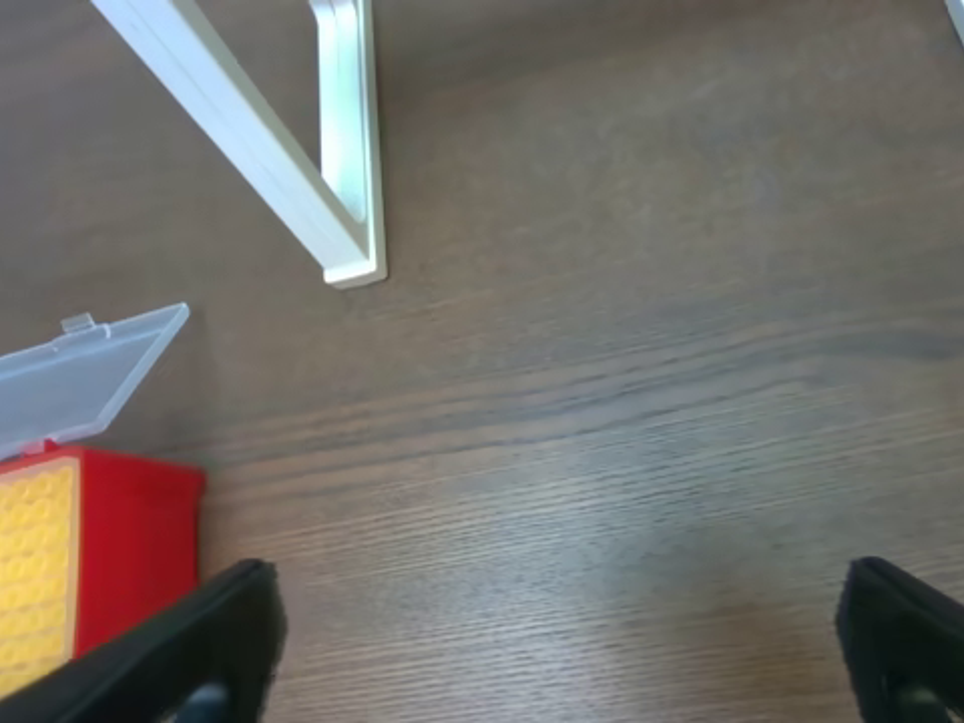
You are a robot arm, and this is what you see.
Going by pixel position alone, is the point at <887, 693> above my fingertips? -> no
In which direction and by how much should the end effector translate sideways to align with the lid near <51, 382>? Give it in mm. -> left by 253 millimetres
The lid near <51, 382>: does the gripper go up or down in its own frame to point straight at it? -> down
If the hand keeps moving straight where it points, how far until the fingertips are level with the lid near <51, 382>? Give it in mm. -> about 201 millimetres
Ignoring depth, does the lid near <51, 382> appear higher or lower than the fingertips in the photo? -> higher
